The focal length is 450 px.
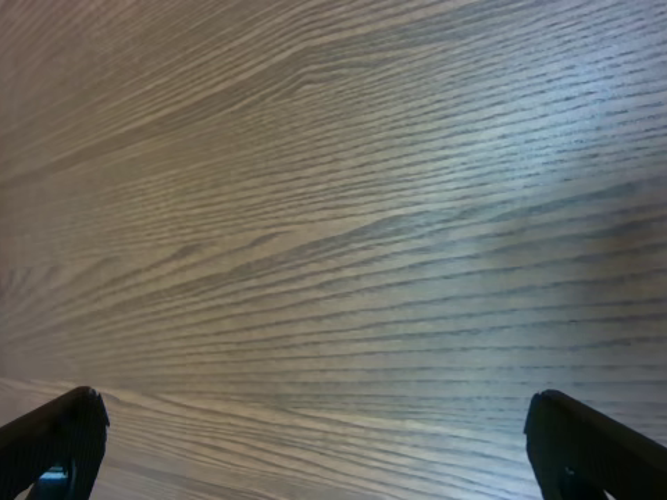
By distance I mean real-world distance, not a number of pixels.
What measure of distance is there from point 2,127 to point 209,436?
356 mm

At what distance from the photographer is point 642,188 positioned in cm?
19.3

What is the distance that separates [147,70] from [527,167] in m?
0.263

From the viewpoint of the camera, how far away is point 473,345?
0.784ft

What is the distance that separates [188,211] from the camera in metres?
0.321

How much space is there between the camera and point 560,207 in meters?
0.209

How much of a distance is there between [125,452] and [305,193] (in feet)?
1.034

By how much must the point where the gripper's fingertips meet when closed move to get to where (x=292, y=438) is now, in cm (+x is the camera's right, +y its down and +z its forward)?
(-2.4, 9.5, 21.5)

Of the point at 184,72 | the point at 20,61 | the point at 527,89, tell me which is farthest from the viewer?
the point at 20,61

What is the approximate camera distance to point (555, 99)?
203 millimetres

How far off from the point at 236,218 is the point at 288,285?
58 millimetres

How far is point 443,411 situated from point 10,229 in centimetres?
44.9

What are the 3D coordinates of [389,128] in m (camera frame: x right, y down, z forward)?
(0.030, -0.065, 0.241)

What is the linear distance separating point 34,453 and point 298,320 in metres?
0.222

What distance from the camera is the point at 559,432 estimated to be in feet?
0.279

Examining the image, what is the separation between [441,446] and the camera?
0.844 ft

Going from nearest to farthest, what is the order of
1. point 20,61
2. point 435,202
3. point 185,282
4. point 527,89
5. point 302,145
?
point 527,89
point 435,202
point 302,145
point 185,282
point 20,61

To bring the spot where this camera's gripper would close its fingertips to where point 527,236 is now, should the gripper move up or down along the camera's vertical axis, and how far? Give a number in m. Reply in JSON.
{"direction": "up", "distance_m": 0.041}

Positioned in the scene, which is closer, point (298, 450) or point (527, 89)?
point (527, 89)

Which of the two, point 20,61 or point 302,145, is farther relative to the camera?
point 20,61

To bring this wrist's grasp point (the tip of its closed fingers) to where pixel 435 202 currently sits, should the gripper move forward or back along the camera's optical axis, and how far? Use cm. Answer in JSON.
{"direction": "forward", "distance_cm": 14.1}

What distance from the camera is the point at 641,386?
20.6 cm

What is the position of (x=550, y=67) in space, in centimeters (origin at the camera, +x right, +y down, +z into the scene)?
(9.6, -8.1, 20.1)

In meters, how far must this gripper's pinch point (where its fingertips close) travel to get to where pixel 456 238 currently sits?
0.160

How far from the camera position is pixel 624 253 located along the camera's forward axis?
200mm

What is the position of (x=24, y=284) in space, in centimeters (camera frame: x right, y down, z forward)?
(-31.8, 3.5, 44.8)

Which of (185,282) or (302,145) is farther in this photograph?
(185,282)
